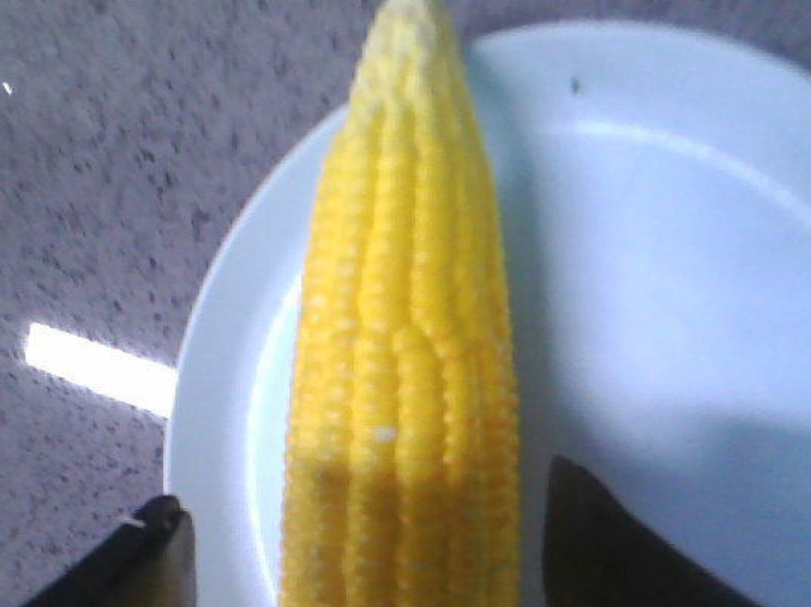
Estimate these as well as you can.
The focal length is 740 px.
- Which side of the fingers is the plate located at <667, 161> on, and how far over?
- 6.0 cm right.
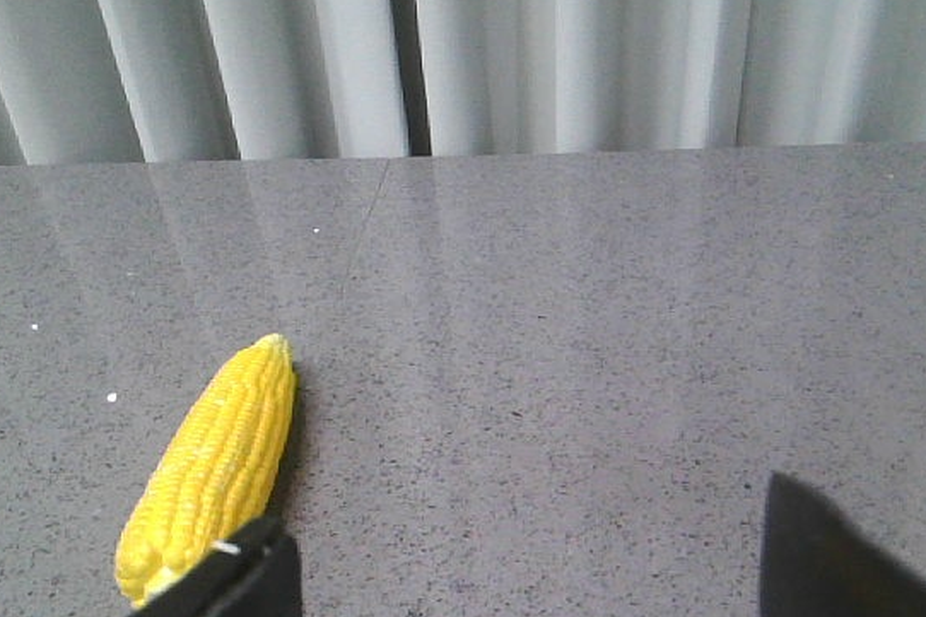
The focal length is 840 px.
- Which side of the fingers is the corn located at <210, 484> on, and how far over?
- 13.4 cm left.
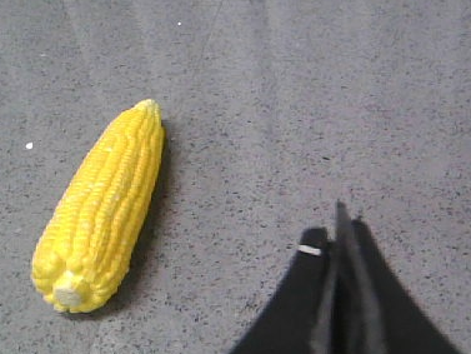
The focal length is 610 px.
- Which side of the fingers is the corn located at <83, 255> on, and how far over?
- 13.5 cm left.
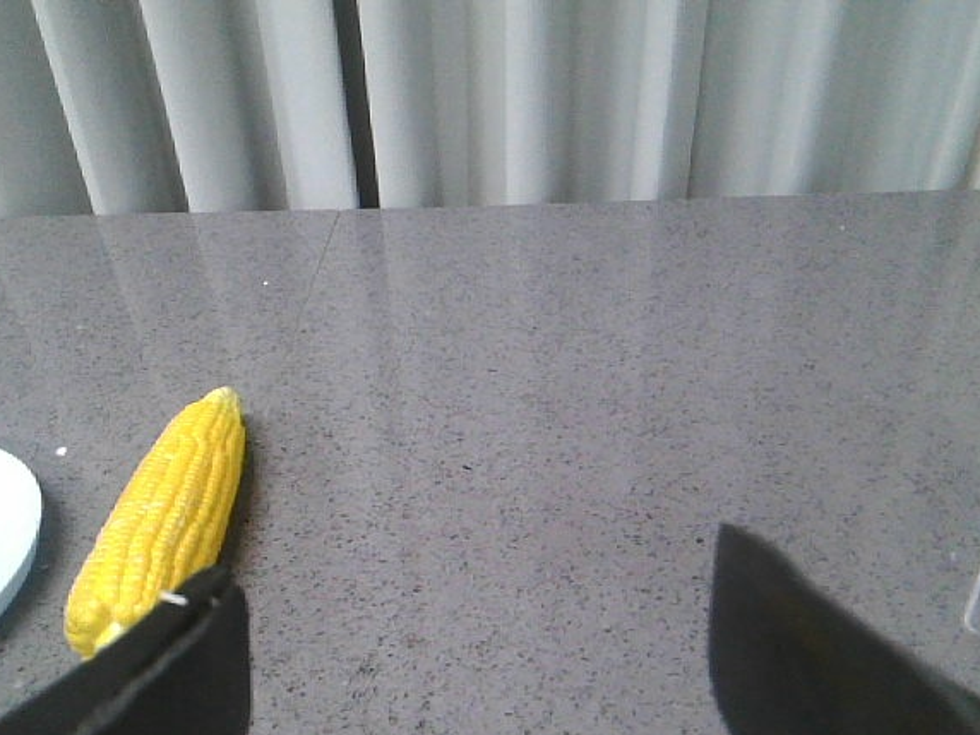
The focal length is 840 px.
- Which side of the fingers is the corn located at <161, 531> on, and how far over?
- 13.4 cm left.
